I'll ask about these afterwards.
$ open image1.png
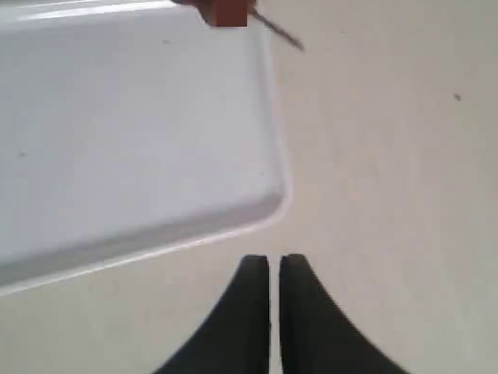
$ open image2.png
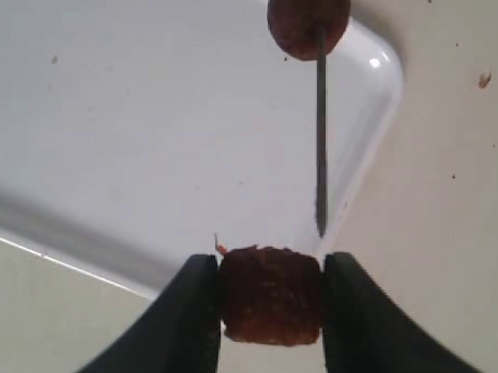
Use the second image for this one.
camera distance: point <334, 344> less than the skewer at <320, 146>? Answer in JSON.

{"estimate": true}

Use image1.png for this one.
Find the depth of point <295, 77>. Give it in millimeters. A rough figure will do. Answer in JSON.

{"estimate_mm": 369}

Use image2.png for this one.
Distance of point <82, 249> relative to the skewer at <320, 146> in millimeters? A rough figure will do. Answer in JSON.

{"estimate_mm": 147}

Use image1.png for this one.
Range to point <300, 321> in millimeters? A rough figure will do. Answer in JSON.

{"estimate_mm": 86}

